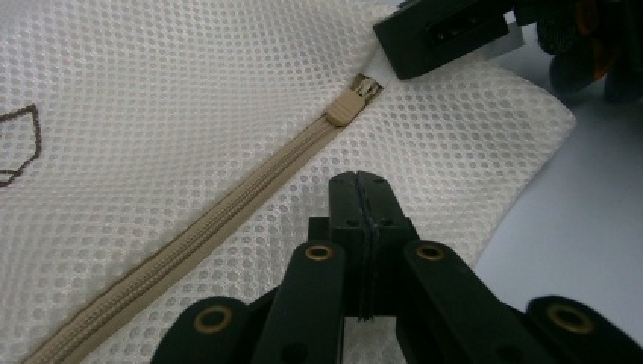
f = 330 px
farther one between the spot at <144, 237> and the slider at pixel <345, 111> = the slider at pixel <345, 111>
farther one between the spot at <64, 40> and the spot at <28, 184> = the spot at <64, 40>
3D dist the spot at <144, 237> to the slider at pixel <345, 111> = 8 centimeters
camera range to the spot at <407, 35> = 13 centimeters
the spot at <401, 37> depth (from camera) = 13 centimeters
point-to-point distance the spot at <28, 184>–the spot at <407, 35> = 15 centimeters
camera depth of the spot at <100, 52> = 14 centimeters
